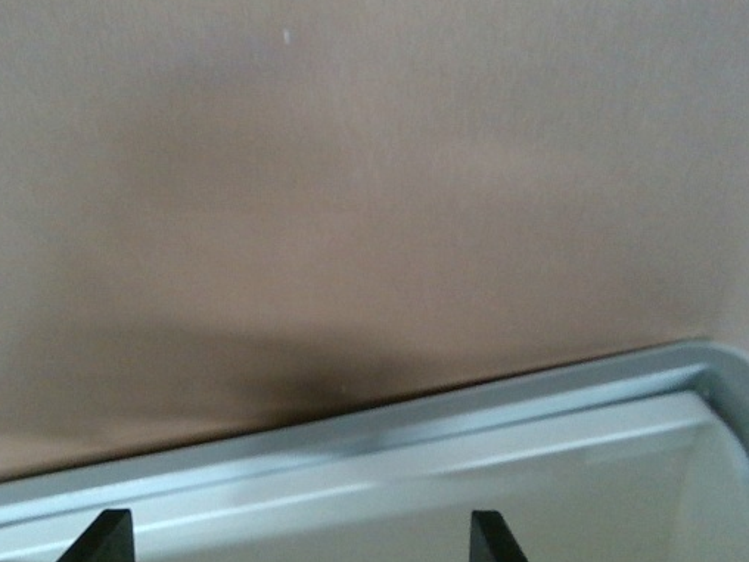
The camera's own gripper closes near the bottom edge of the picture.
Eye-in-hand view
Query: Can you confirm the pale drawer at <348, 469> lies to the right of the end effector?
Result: yes
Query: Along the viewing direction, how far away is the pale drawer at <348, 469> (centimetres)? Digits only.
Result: 18.1
